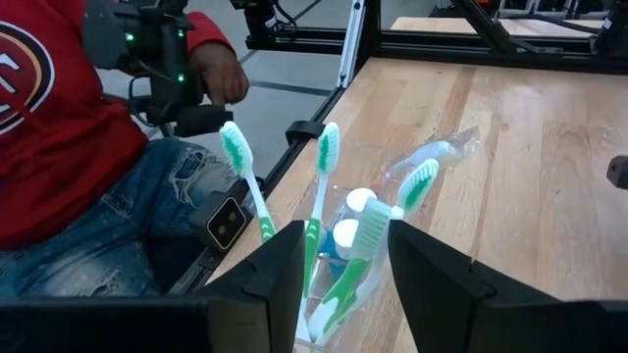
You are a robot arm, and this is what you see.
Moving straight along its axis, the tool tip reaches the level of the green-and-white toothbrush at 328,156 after 89 mm.
